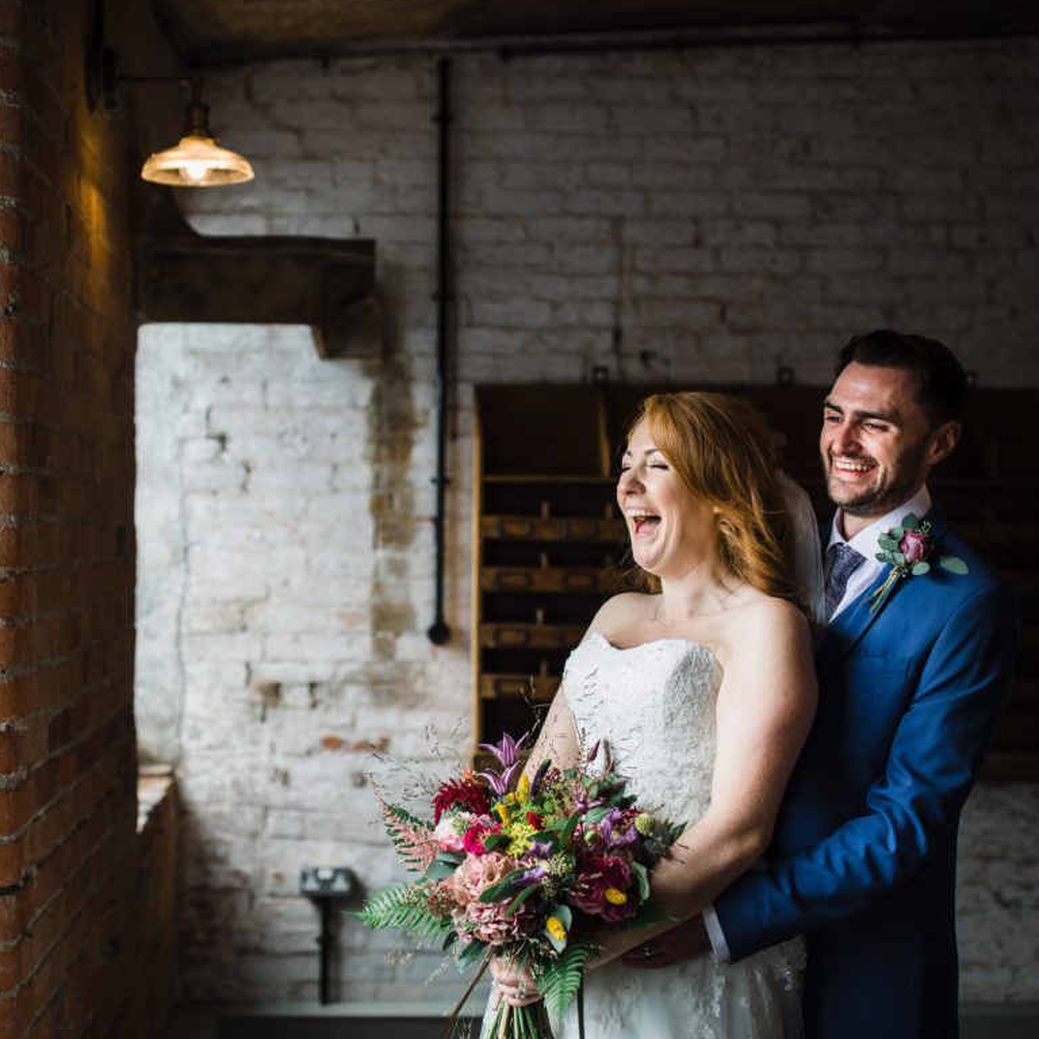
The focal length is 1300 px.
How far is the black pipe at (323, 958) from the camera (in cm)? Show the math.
Endpoints: (323, 896), (328, 1004)
Actual size ≈ 35.5 cm
Size in the image = √((328 - 323)² + (1004 - 896)²) = 108 px
Depth = focal length · actual size / size in the image = 1300 · 35.5 / 108 = 427.3 cm
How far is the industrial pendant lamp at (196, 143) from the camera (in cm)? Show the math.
Endpoints: (140, 173), (254, 173)
Actual size ≈ 27.3 cm
Size in the image = 254 - 140 = 114 px
Depth = focal length · actual size / size in the image = 1300 · 27.3 / 114 = 311.3 cm
